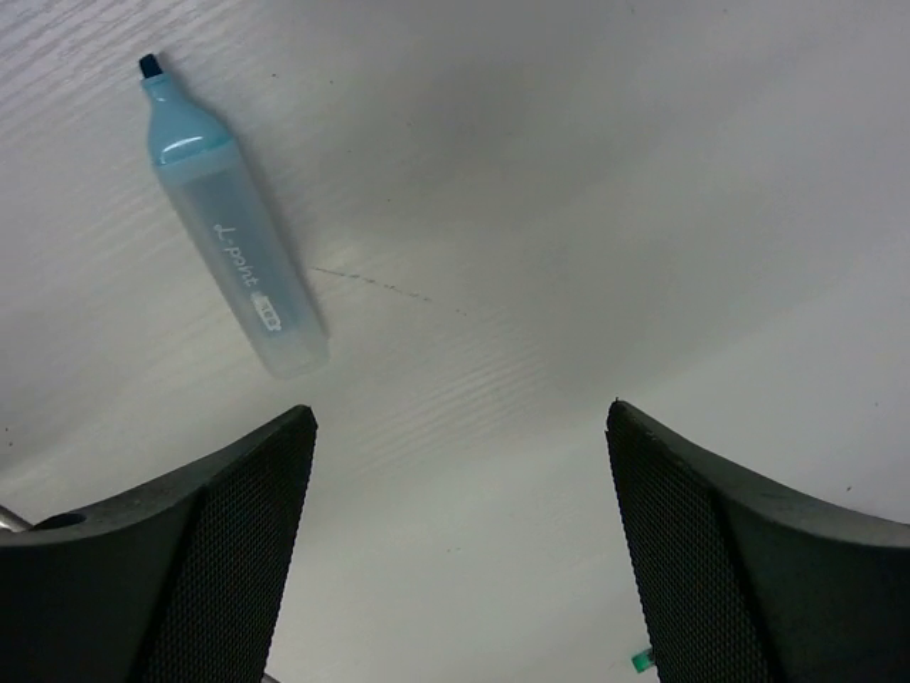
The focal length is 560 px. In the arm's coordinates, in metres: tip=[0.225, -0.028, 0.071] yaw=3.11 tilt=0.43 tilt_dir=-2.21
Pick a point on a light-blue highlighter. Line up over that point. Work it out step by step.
Light-blue highlighter: at (196, 160)
Where the gripper would land: (412, 305)
Offset right in the image ≈ -0.060 m
Offset up in the image ≈ 0.057 m
Image right, in the arm's axes = (cos(yaw), sin(yaw)) = (cos(3.11), sin(3.11)) = (-1.000, 0.032)
Image up, in the arm's axes = (-sin(yaw), cos(yaw)) = (-0.032, -1.000)
Move = offset right · image right + offset up · image up = -0.060 · (-1.000, 0.032) + 0.057 · (-0.032, -1.000) = (0.058, -0.059) m
New position = tip + move = (0.225, -0.028) + (0.058, -0.059) = (0.283, -0.087) m
Length of the move = √(0.058² + (-0.059)²) = 0.083 m
Lined up before the move (within 0.02 m)? 0.083 ≥ 0.02, so no
